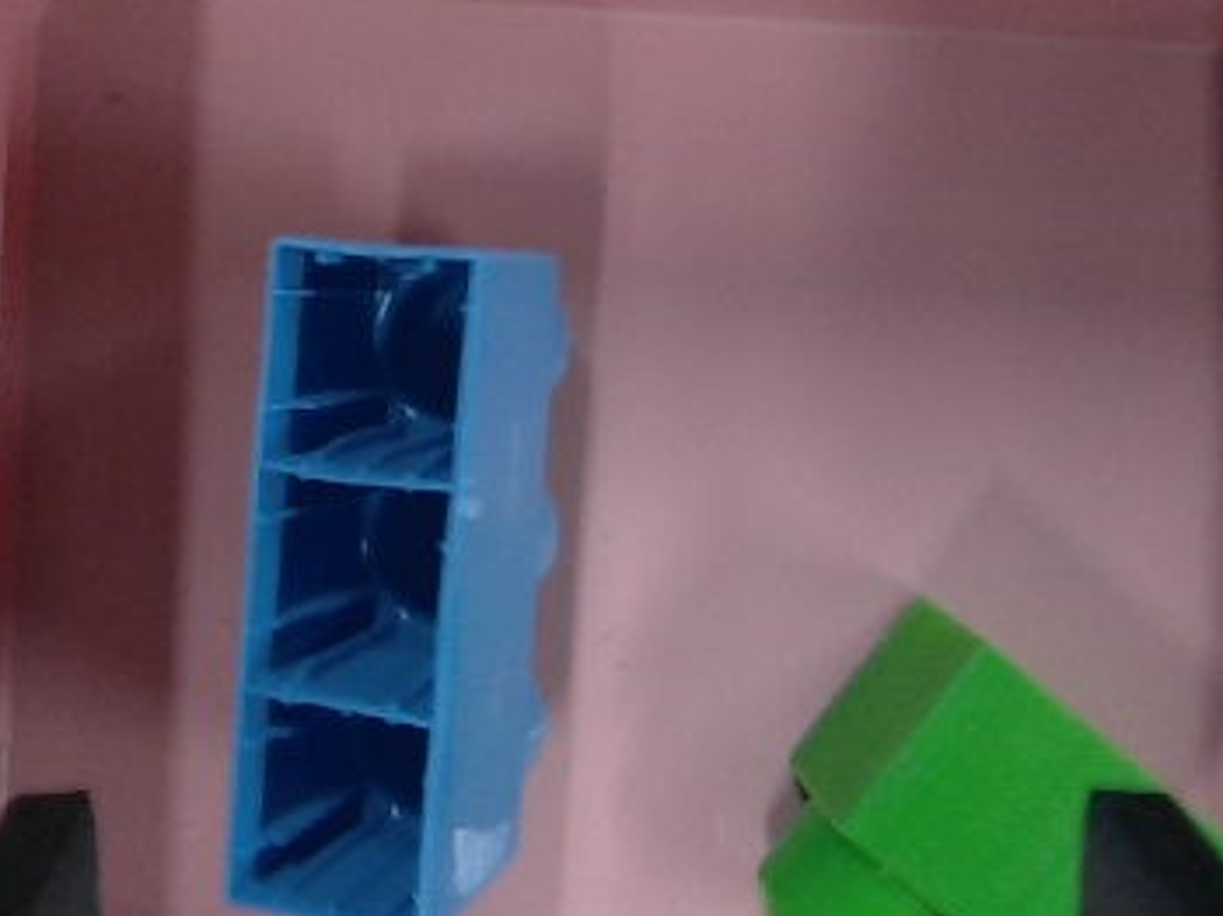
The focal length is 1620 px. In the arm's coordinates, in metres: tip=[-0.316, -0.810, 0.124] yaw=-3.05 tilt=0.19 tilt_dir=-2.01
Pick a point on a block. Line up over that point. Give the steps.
Block: pixel (393, 386)
Going straight down, the gripper lands at: (507, 636)
Offset right in the picture ~ -0.017 m
Offset up in the picture ~ 0.039 m
Picture right, in the arm's axes = (cos(yaw), sin(yaw)) = (cos(-3.05), sin(-3.05)) = (-0.996, -0.091)
Picture up, in the arm's axes = (-sin(yaw), cos(yaw)) = (0.091, -0.996)
Move = offset right * picture right + offset up * picture up = -0.017 * (-0.996, -0.091) + 0.039 * (0.091, -0.996) = (0.020, -0.037) m
New position = tip + move = (-0.316, -0.810) + (0.020, -0.037) = (-0.296, -0.847) m
Length of the move = sqrt(0.020**2 + (-0.037)**2) = 0.042 m
Lined up to begin with (within 0.02 m)? 0.042 >= 0.02, so no
